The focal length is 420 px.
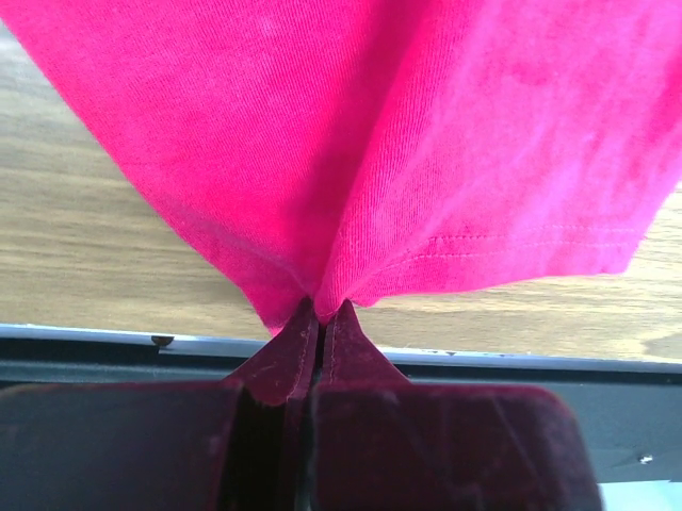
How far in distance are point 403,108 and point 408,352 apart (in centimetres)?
11.2

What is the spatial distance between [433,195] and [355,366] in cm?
5.8

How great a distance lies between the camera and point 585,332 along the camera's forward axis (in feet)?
0.62

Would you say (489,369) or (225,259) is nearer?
(225,259)

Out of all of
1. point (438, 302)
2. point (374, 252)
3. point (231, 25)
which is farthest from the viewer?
point (438, 302)

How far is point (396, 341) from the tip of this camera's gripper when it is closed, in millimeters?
41

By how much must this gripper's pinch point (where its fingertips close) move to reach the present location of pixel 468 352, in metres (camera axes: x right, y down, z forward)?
(0.063, 0.026, 0.042)

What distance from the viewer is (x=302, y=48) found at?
0.315 feet

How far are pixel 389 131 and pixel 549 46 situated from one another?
0.150ft

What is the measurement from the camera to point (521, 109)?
0.11 m

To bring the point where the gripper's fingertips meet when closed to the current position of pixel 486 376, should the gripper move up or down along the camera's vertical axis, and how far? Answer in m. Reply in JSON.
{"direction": "down", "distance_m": 0.040}

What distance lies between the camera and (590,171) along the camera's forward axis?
0.429ft

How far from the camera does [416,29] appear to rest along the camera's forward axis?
0.09 metres

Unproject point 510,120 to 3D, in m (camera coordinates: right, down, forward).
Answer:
(0.046, -0.039, 0.114)

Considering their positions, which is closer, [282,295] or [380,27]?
[380,27]

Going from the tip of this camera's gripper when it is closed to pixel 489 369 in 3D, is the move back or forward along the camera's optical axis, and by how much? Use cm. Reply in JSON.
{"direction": "forward", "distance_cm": 5.7}

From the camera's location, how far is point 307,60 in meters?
0.10

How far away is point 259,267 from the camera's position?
0.13 meters

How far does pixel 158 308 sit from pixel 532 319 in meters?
0.15

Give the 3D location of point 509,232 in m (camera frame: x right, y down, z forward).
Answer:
(0.055, -0.010, 0.139)

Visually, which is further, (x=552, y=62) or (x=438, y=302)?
(x=438, y=302)

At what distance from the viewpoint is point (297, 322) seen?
11.7cm

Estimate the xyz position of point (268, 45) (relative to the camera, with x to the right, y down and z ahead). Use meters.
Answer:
(-0.017, -0.049, 0.094)

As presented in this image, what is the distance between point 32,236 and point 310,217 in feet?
0.26

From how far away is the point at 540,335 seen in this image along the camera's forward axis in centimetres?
18.6

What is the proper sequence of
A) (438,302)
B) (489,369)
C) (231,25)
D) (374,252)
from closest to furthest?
(231,25) → (374,252) → (438,302) → (489,369)

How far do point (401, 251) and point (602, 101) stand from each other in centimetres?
7.1
